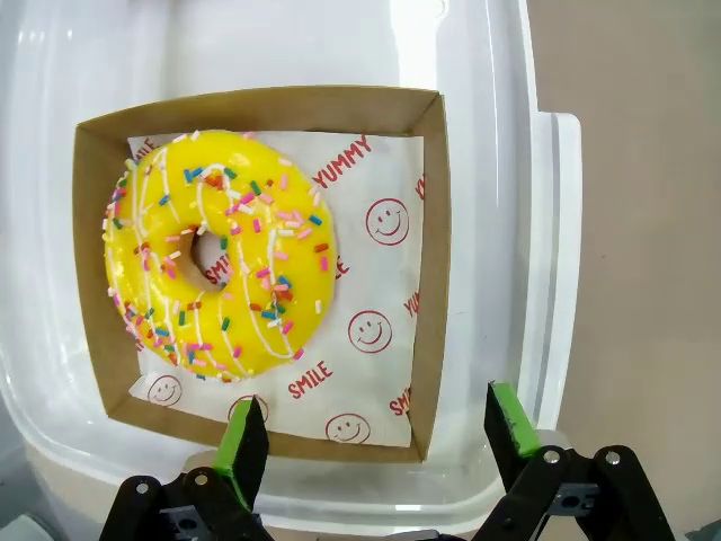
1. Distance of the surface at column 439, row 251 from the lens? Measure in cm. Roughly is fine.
14 cm
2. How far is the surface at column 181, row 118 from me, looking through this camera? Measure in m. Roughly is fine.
0.14 m
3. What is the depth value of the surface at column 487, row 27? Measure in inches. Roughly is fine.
5 in
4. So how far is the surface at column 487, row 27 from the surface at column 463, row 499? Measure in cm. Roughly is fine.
20 cm
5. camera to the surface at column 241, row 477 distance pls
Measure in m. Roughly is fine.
0.10 m
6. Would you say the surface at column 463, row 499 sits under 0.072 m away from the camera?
no
